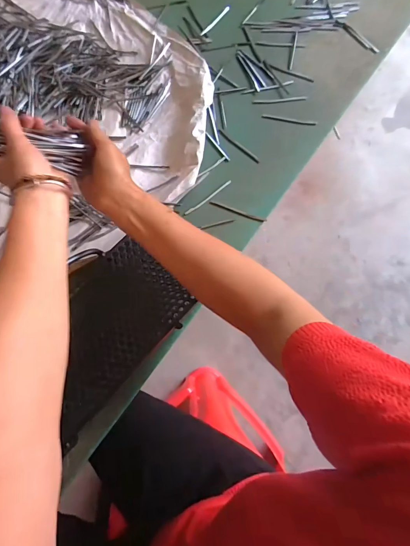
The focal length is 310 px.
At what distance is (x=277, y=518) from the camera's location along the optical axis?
0.923 ft

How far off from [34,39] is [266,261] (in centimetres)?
94.8

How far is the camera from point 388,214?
1345mm

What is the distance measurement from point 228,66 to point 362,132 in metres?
0.88

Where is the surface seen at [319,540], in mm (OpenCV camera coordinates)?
(73, 171, 226)

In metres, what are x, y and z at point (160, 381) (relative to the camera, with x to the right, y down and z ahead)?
(-0.158, 0.366, 1.116)

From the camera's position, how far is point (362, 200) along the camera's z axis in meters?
1.23

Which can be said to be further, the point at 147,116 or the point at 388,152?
the point at 388,152

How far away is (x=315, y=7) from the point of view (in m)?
0.65

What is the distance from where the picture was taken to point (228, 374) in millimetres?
1047

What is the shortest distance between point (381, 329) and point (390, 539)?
45.21 inches

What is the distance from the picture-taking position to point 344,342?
0.928 feet

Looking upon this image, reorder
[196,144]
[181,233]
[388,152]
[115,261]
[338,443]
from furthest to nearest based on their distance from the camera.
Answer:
[388,152]
[196,144]
[115,261]
[181,233]
[338,443]

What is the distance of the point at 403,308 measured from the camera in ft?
3.92

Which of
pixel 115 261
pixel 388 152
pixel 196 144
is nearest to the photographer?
pixel 115 261

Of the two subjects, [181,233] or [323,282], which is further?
[323,282]

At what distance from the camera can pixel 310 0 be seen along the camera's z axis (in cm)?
65.5

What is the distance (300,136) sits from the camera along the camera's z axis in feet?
1.84

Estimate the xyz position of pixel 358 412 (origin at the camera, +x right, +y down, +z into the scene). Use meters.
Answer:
(0.104, 0.093, 0.230)

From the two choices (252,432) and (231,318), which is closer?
(231,318)

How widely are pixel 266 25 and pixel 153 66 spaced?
274 millimetres

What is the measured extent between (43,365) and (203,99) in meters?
0.49

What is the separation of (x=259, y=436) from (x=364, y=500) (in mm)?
733
